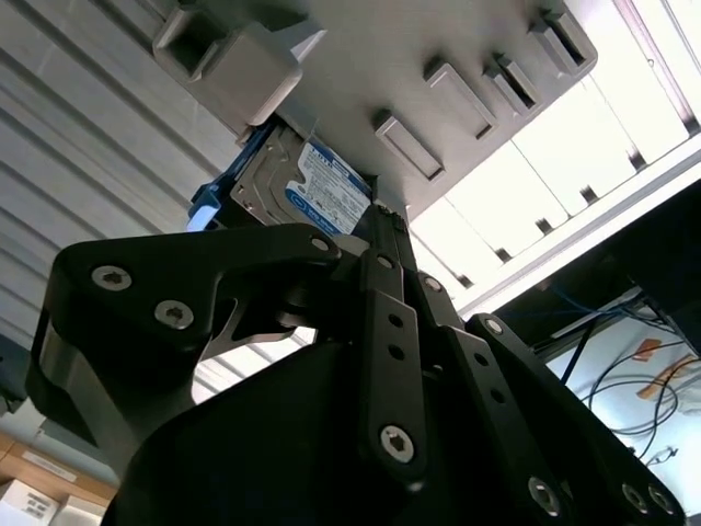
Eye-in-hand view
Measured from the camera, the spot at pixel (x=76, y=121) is 0.318 meters away.
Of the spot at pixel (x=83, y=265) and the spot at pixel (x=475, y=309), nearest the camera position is the spot at pixel (x=83, y=265).
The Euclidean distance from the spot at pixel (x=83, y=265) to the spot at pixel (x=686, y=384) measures 1.755 meters.
